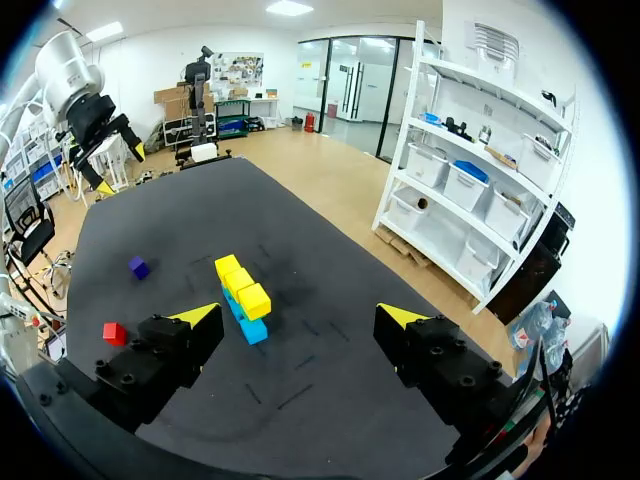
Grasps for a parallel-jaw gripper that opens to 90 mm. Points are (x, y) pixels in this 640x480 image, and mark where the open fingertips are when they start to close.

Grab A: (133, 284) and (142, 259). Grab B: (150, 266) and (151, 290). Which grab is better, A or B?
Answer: A

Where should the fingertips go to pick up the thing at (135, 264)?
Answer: [[143, 281], [144, 259]]

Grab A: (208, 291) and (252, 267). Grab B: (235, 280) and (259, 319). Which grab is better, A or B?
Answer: A

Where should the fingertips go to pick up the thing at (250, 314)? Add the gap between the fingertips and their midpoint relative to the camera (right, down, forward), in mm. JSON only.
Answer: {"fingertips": [[218, 299], [254, 273]], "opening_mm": 69, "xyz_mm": [-98, 76, 283]}

